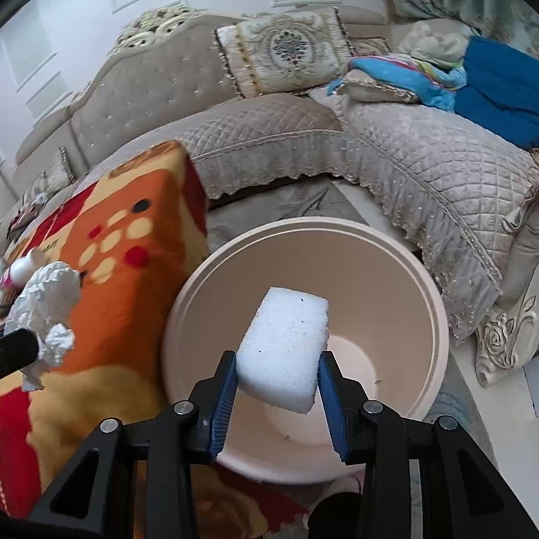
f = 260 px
Operator: Estimate the distance between the camera and the white sponge block. [millimeters] Use a full sentence.
Robot: The white sponge block appears at a camera distance of 115 mm.
Operator: What does the white sponge block measure across in millimeters? Use a full sentence.
Robot: The real-world width of the white sponge block is close to 36 mm.
Operator: The round beige bin is how far from the camera in millimeters? Use a full sentence.
Robot: In this image, the depth of the round beige bin is roughly 243 mm.
Operator: Distance, the round beige bin at [406, 306] to the white sponge block at [284, 341] in millimeters? Use a full sentence.
Robot: The vector from the round beige bin at [406, 306] to the white sponge block at [284, 341] has a length of 185 mm.
